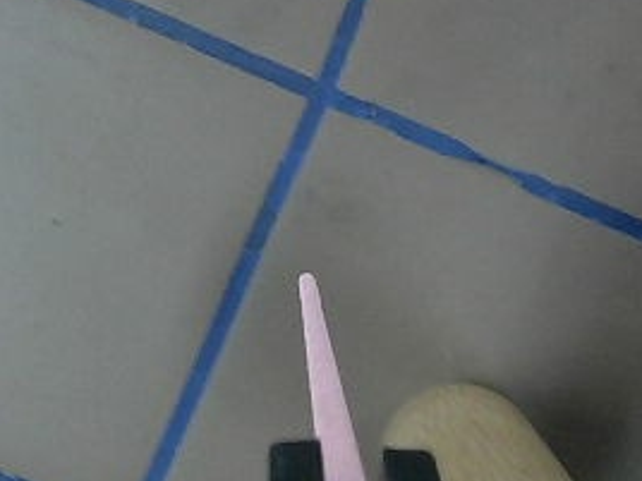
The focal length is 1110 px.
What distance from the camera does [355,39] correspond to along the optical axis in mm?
528

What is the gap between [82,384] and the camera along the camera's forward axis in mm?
556

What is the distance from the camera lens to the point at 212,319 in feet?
1.810

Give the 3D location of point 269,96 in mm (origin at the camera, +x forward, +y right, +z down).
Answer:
(532, -25, -70)

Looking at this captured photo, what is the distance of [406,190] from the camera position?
21.37 inches

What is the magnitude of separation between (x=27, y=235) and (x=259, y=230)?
0.374ft

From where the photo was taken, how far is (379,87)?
0.533m

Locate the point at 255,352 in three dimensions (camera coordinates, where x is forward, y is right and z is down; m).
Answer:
(0.556, -0.033, 0.055)

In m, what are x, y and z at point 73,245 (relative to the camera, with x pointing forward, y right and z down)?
(0.543, -0.122, 0.002)

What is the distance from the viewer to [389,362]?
21.99 inches

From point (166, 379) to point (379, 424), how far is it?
108 mm

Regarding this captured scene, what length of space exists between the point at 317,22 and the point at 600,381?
0.740 feet

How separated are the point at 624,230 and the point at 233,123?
0.198 meters

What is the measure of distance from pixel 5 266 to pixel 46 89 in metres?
0.090

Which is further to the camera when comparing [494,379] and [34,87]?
[494,379]

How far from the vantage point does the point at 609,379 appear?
0.564 meters

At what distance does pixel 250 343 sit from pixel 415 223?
10.1 cm

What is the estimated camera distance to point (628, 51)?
53.4cm

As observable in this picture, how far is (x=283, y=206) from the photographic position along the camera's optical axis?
54.2 cm
